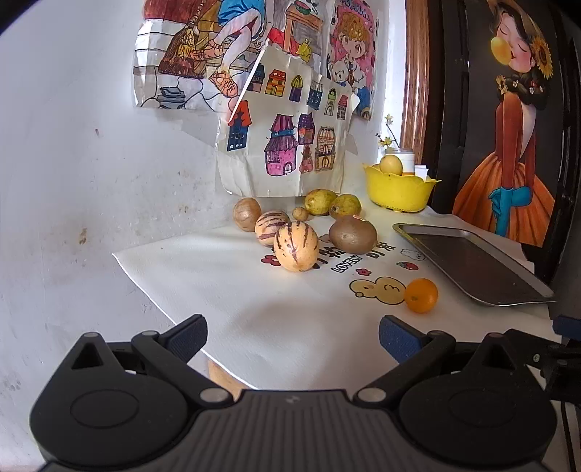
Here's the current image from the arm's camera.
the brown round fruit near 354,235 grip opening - 6.3 centimeters
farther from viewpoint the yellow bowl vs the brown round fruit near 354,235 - the yellow bowl
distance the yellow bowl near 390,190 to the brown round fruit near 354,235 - 33.9 centimeters
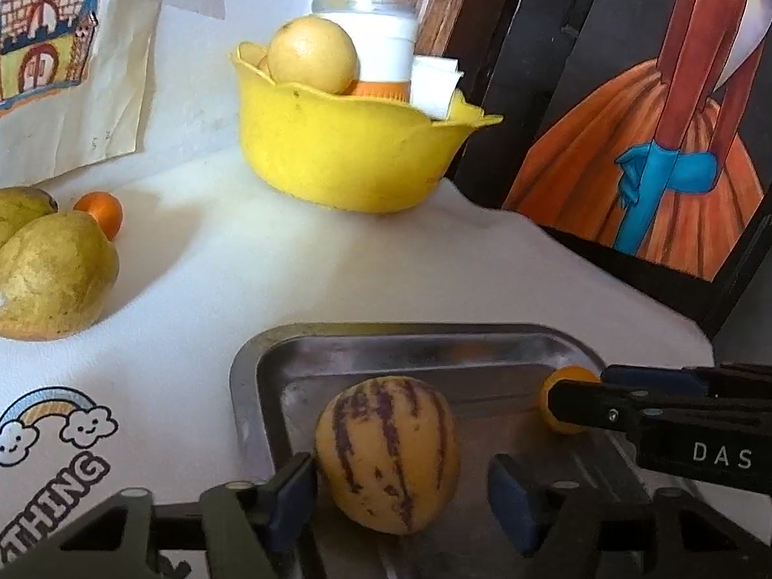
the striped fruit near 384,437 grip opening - 3.9 centimeters
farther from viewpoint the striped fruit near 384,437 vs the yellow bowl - the yellow bowl
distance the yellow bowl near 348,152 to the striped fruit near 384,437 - 22.5 centimeters
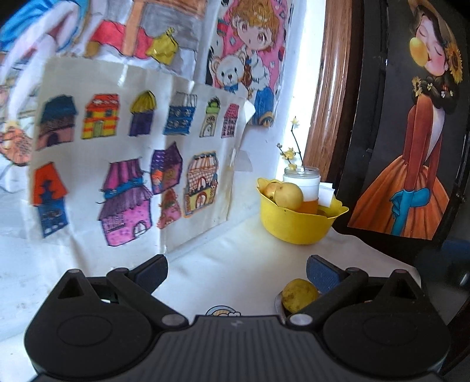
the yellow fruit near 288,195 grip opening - 5.7 centimeters
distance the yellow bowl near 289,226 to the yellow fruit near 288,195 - 7.0 centimeters
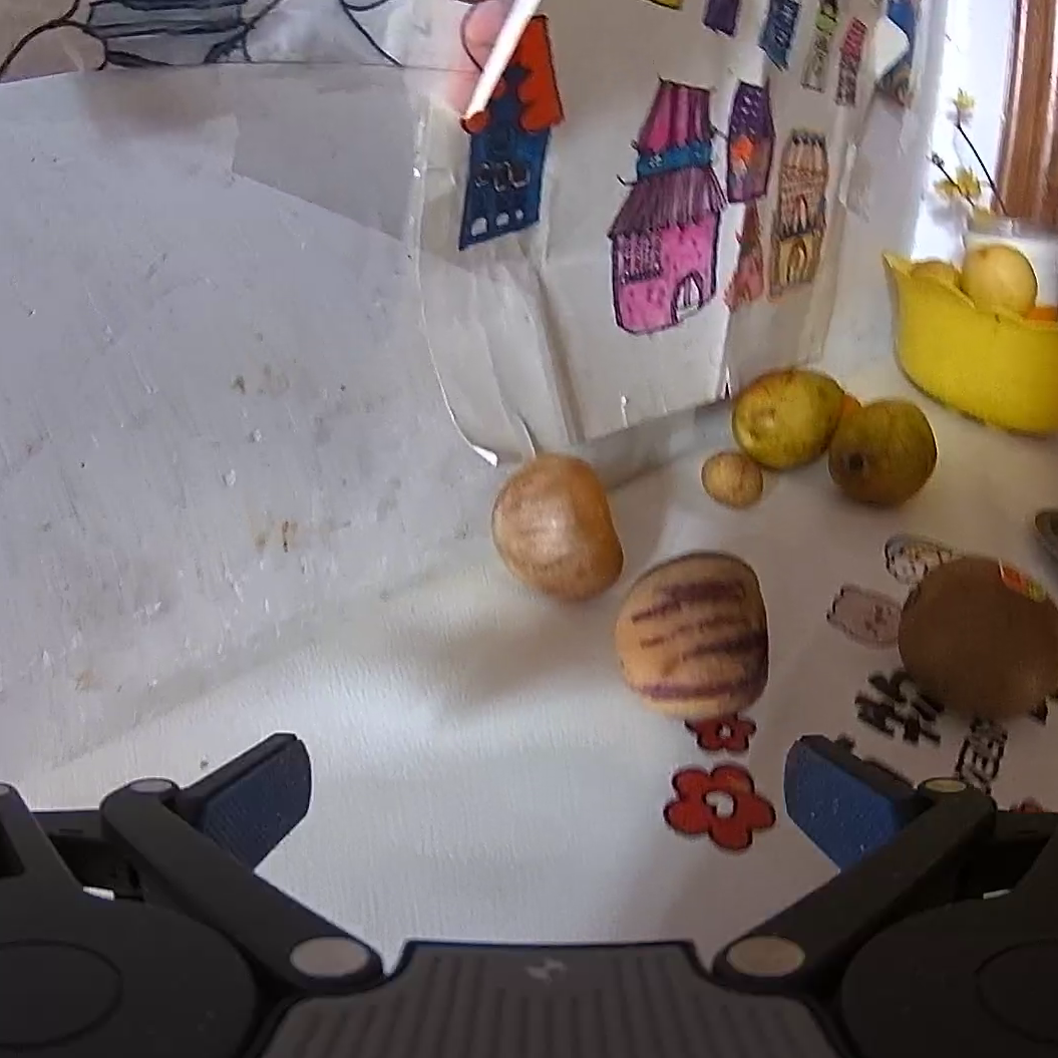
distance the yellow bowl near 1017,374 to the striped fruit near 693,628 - 40.7 centimeters
